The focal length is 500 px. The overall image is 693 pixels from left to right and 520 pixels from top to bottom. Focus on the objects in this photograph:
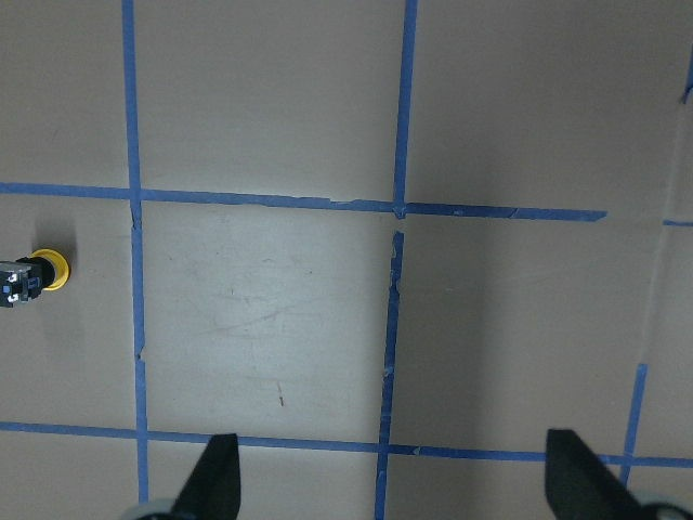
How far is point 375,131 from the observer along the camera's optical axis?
1.451 feet

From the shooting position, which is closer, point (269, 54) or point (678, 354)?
point (269, 54)

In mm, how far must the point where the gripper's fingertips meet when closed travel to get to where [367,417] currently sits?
349

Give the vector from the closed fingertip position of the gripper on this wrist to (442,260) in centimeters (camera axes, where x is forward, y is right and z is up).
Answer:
(30.3, 7.2, 5.7)

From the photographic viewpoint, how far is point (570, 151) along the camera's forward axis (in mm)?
442

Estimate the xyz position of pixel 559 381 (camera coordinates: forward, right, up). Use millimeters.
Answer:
(484, 201, -119)

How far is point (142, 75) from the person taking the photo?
437mm

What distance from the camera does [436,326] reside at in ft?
1.560

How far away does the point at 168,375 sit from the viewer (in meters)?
0.491

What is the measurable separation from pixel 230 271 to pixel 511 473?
1.131 ft

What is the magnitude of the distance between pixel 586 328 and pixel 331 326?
24.1 centimetres

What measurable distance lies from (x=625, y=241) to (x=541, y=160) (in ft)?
0.355

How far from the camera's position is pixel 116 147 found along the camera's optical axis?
45.0cm

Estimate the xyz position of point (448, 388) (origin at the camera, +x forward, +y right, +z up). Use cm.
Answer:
(48.7, 9.5, -12.6)

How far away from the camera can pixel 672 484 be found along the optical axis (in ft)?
1.654

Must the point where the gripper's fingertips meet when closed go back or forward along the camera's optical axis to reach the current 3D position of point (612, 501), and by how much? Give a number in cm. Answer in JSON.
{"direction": "back", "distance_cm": 5.1}

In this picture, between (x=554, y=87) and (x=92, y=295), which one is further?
(x=92, y=295)

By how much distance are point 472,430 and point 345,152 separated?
29.7 cm

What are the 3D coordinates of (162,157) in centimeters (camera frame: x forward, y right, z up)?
(45.1, -16.9, 9.1)

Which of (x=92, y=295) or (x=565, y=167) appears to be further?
(x=92, y=295)

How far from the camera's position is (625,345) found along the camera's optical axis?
0.476 metres

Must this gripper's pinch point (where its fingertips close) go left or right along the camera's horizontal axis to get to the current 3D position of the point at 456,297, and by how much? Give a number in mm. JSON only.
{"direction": "right", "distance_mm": 87}

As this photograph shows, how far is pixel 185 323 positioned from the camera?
1.577 feet

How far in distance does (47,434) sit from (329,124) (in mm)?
421

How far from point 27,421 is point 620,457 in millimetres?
598
